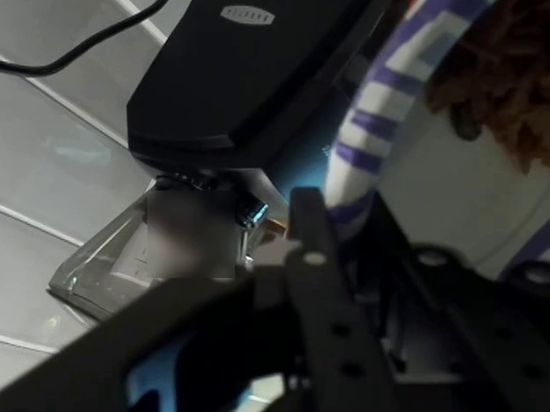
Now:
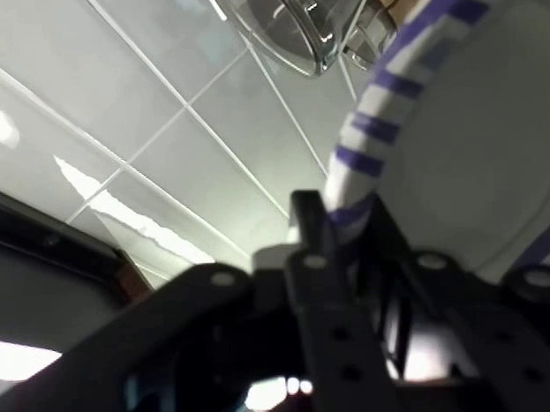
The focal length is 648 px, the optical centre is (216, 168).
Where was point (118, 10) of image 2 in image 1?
[33, 332]
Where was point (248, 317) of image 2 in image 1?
on the gripper
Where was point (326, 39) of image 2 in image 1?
hidden
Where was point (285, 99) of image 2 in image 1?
hidden
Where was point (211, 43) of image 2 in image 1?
hidden
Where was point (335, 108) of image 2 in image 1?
hidden
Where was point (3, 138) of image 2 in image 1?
out of view
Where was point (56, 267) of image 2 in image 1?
out of view
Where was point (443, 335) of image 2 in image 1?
on the gripper
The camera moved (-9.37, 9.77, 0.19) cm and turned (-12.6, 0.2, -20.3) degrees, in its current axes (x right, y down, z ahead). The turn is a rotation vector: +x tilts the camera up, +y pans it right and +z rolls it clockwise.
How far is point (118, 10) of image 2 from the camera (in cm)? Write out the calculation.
Same point in image 1: (33, 332)
Lens distortion: small
Corrected for the turn = (33, 332) rotated by (12.6, -0.2, 20.3) degrees = (14, 117)
Parallax in y = 117 - 10 = 107 px
Pixels from centre = 117 - 168 = -51 px
Depth = (focal length * move down - pixels from centre * move ahead) / parallax = (648 * 9.77 - (-51) * 0.19) / 107 = (6330.96 - (-9.69)) / 107 = 6340.65 / 107 = 59.3 cm
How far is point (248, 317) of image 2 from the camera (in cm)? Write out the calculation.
Same point in image 1: it moves with the camera, so can't triangulate
Depth by eye: about 11.8 cm
